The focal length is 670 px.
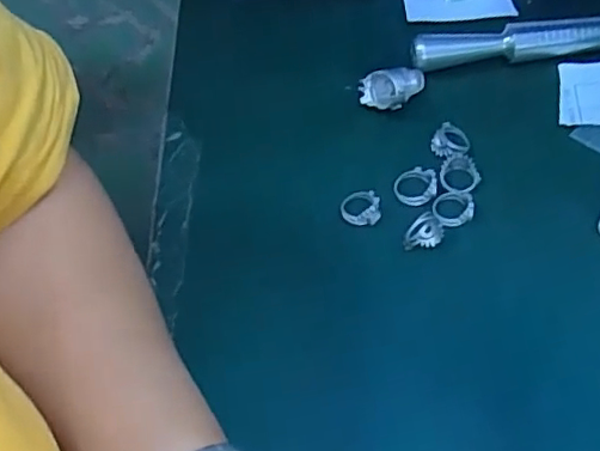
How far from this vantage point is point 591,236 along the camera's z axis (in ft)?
1.14

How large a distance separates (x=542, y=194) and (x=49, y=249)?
0.25 metres

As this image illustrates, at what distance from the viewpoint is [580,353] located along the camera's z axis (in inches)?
12.26

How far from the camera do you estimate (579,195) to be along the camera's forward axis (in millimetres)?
361

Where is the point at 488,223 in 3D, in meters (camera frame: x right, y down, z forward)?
(0.102, -0.001, 0.357)

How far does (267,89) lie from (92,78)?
4.386 ft

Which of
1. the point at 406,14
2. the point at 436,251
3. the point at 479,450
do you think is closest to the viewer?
the point at 479,450

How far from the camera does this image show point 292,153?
405 mm

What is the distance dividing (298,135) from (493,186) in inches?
4.77

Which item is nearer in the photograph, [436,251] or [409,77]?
[436,251]

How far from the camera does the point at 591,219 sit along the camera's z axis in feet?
1.15

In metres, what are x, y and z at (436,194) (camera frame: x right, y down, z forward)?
(0.076, -0.017, 0.367)

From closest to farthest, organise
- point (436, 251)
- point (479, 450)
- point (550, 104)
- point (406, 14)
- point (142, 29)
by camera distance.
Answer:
point (479, 450), point (436, 251), point (550, 104), point (406, 14), point (142, 29)

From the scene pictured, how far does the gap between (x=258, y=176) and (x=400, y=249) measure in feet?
0.33

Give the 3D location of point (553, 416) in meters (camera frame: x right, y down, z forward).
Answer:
(0.116, 0.087, 0.299)

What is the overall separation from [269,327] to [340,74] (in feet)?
0.58

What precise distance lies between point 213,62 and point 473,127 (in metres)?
0.18

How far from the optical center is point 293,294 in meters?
0.35

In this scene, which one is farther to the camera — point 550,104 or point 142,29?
point 142,29

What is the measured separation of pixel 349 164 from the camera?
390 millimetres

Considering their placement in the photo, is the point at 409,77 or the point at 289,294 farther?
the point at 409,77

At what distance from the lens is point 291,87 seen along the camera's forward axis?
433mm

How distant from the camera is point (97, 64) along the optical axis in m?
1.68
